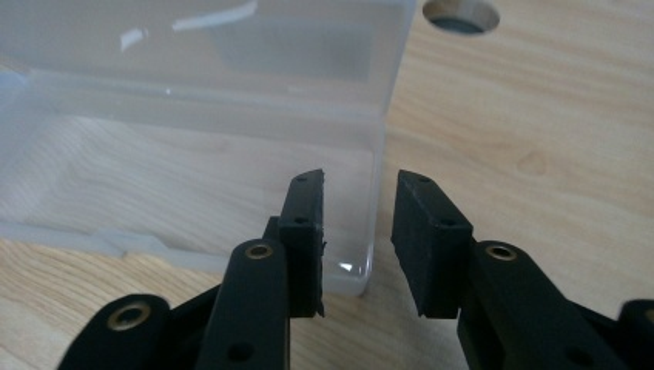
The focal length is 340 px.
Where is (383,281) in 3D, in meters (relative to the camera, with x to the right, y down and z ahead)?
(0.021, 0.036, 0.124)

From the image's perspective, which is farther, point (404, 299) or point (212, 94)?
point (212, 94)

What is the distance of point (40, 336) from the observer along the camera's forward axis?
0.377 ft

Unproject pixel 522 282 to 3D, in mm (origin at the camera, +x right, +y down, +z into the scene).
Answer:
(36, 18, 61)

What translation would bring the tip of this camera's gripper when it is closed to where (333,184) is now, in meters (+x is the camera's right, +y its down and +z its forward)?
(-0.006, -0.007, 0.035)

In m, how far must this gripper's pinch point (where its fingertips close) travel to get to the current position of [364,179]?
0.039

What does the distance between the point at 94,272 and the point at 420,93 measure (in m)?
0.170

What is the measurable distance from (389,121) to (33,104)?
18.7cm

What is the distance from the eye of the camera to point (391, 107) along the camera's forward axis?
17.4 centimetres

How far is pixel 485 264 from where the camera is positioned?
0.219ft

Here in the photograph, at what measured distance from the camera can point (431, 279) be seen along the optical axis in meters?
0.079

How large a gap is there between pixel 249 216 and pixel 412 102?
0.335 feet

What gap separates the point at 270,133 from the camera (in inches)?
6.46

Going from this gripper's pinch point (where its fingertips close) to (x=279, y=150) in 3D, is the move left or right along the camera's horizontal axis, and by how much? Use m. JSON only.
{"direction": "left", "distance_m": 0.031}

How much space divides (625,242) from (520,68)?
4.20 inches

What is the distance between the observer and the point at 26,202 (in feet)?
0.472

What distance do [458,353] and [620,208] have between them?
3.82 inches

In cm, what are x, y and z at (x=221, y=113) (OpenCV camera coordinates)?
(-5.4, -3.7, 17.2)

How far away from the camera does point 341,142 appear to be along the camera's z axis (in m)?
0.160

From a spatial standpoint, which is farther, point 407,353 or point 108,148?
point 108,148

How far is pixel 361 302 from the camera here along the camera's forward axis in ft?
0.394

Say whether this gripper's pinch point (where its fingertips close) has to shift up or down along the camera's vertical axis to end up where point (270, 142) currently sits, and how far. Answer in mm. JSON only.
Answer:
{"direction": "up", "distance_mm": 27}

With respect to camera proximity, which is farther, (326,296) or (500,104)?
(500,104)

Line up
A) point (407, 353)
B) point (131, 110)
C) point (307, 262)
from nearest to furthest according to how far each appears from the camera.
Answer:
point (307, 262) → point (407, 353) → point (131, 110)

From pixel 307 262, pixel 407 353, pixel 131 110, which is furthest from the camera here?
pixel 131 110

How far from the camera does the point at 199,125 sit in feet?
0.549

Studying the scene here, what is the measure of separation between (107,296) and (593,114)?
235 mm
